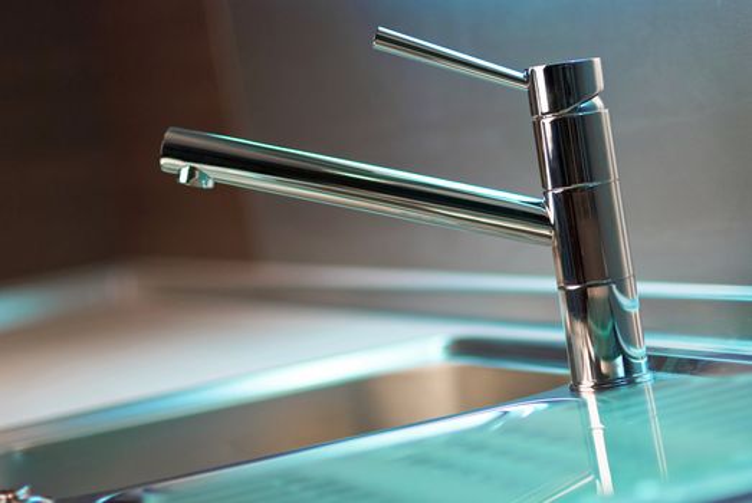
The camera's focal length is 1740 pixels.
Prompt: Pick the nearer of the faucet spout at pixel [485, 210] and the spot at pixel [667, 255].
A. the spot at pixel [667, 255]
B. the faucet spout at pixel [485, 210]
Response: B.

Prompt: Need the farther of the curved metal lever and the spot at pixel [529, 39] from the camera.
A. the spot at pixel [529, 39]
B. the curved metal lever
Response: A.

Prompt: distance camera the spot at pixel [711, 151]
A. 168.2 cm
B. 52.8 cm
C. 94.2 cm
Response: C.

Prompt: Guess how far the spot at pixel [706, 127] is from the lens.
A. 52.7 cm
B. 94.2 cm
Response: B.

